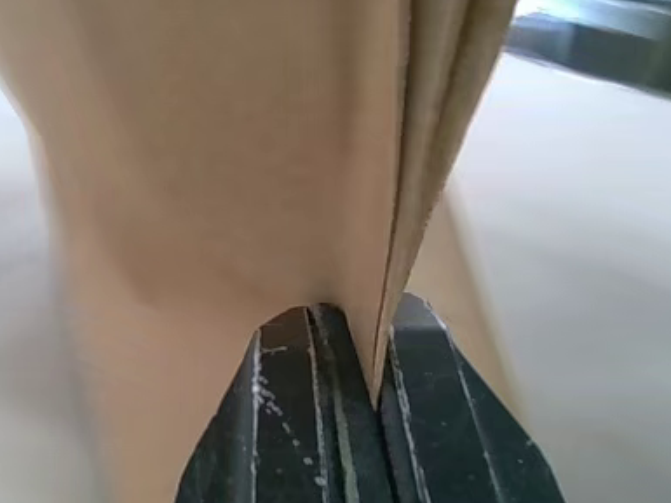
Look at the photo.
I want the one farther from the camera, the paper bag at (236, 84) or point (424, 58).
The paper bag at (236, 84).

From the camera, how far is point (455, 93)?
About 64mm.

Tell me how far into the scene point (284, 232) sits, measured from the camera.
About 94mm.

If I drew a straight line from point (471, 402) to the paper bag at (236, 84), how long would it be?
About 49mm.

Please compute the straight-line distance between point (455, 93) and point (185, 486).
About 43mm.

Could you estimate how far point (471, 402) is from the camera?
About 68mm.

